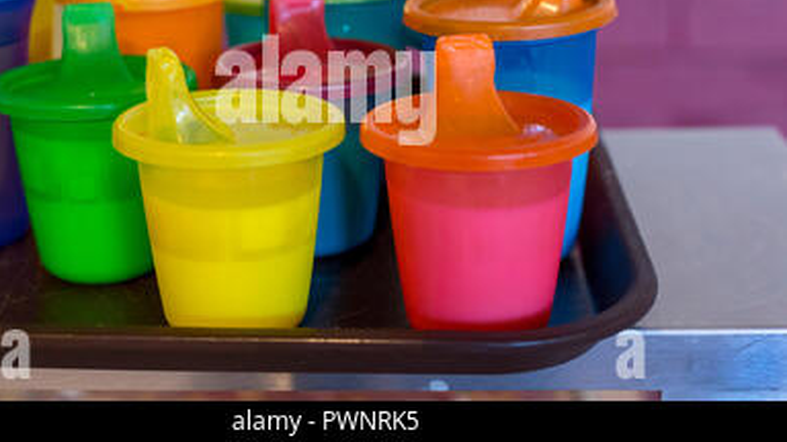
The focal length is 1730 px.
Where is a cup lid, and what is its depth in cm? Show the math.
Pixel: (476, 119)
Endpoints: (367, 113), (595, 127)
Apparent size = √((595 - 367)² + (127 - 113)²) = 228 px
True size ≈ 7.8 cm
Distance from the camera = focal length · true size / apparent size = 1730 · 7.8 / 228 = 59.2 cm
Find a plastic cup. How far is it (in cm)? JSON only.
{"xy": [531, 37], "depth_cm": 62.8}
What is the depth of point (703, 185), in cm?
74.8
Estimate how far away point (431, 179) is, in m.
0.577
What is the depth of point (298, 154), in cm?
58.3
